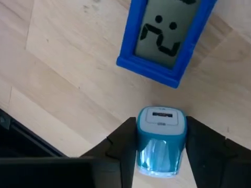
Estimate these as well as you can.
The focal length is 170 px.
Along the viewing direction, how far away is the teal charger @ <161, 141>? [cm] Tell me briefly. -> 8.7 centimetres or so.
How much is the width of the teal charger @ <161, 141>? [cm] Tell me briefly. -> 2.5 centimetres
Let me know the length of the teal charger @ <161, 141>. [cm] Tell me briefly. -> Looks like 4.0 centimetres.
